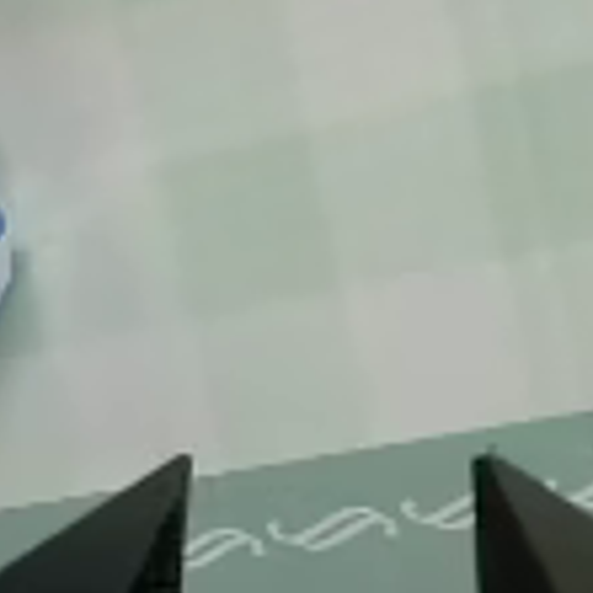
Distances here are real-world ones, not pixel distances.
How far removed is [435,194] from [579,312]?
4.4 centimetres

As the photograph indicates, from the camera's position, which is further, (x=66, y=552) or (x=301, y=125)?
(x=301, y=125)

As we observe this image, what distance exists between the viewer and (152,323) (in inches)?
12.37

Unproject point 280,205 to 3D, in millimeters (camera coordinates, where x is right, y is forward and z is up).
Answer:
(-4, 301, 22)

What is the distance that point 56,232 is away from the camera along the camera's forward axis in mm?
316

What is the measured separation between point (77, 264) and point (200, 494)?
67mm

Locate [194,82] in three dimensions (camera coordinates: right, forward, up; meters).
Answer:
(-0.025, 0.302, 0.053)

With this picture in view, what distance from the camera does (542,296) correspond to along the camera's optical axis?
11.36 inches

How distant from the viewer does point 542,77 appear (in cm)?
28.2

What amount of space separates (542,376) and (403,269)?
1.64 inches

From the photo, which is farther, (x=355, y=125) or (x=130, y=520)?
(x=355, y=125)

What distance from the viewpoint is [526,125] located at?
28.4 cm

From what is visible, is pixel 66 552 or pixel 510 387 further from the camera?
pixel 510 387

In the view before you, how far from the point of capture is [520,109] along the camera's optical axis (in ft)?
0.93

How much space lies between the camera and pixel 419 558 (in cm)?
30.7

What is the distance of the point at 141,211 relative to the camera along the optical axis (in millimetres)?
310

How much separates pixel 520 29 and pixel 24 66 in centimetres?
12.5

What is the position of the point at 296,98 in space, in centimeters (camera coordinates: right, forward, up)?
(0.0, 29.6, 4.8)

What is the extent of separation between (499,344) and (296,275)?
5.2 cm

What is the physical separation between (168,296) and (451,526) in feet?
0.30

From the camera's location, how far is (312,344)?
0.30 meters
